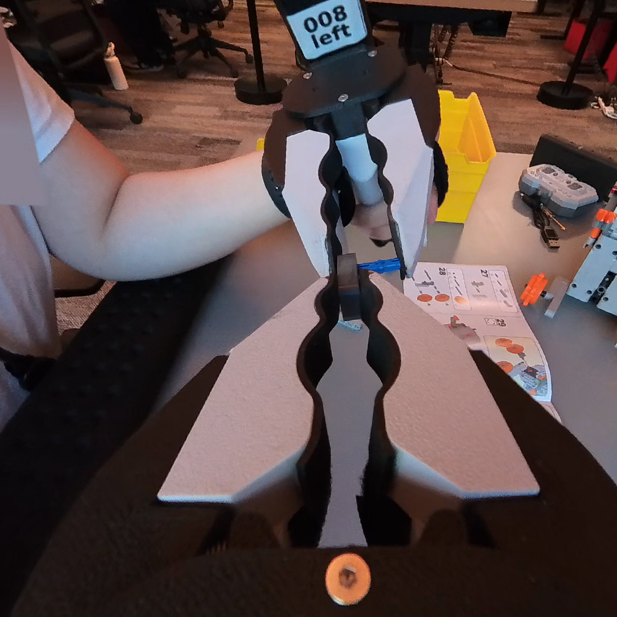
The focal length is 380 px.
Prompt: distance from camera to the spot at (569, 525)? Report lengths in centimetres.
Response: 5.5

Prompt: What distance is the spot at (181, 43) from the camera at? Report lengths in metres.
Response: 3.392

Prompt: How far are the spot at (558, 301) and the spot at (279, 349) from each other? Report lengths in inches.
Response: 14.6

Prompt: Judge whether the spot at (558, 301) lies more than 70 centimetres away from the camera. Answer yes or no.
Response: No

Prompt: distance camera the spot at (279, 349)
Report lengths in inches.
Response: 3.9

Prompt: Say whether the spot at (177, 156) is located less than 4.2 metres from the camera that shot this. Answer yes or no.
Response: Yes

